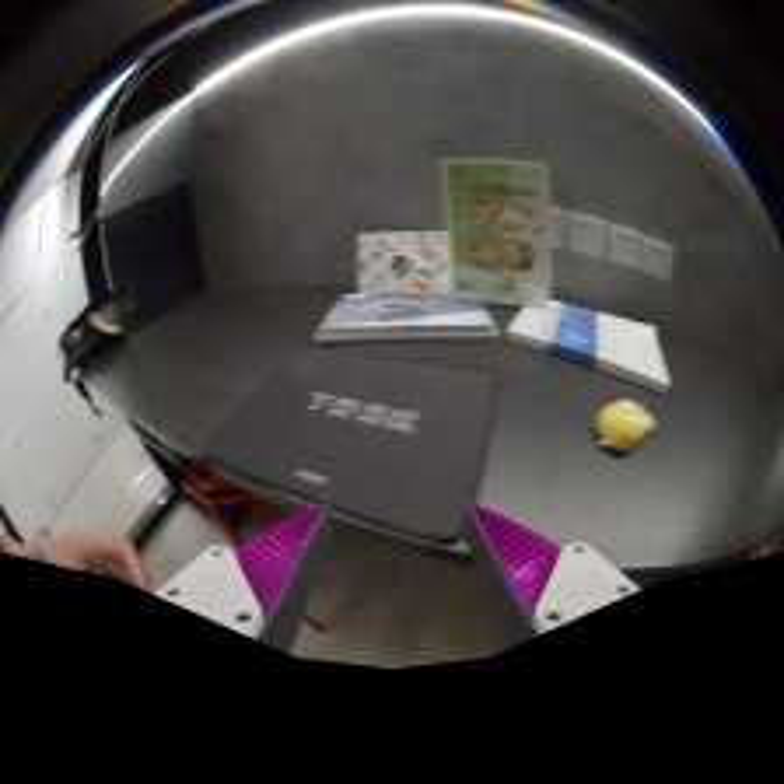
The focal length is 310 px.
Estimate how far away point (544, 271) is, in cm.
49.9
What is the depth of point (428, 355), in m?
0.440
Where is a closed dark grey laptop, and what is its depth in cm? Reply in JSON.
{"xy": [351, 428], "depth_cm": 31.2}
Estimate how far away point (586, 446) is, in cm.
27.4
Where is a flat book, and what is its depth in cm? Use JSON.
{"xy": [407, 320], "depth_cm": 48.8}
